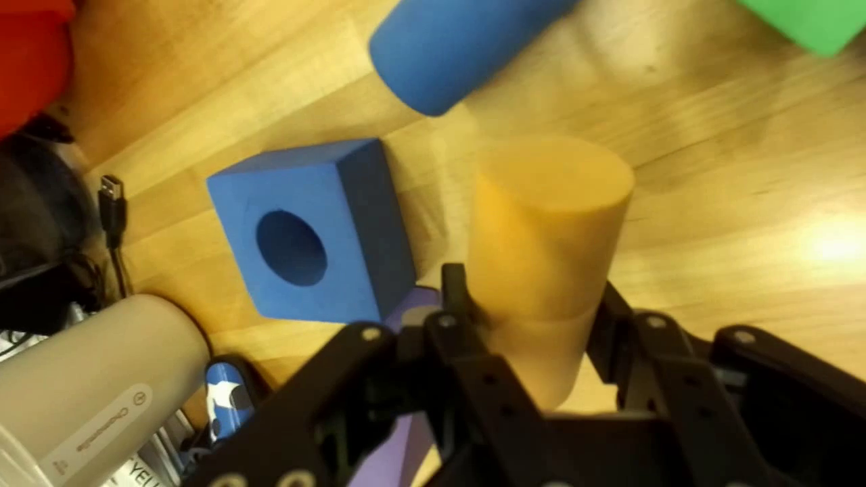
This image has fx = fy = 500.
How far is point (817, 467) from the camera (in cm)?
10.0
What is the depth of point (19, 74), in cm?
25.1
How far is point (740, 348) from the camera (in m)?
0.115
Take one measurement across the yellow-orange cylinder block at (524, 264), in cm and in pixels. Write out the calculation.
Real size: about 3.6 cm
Endpoints: (467, 247), (604, 288)
Apparent size = sqrt((604 - 467)^2 + (288 - 247)^2) = 143 px
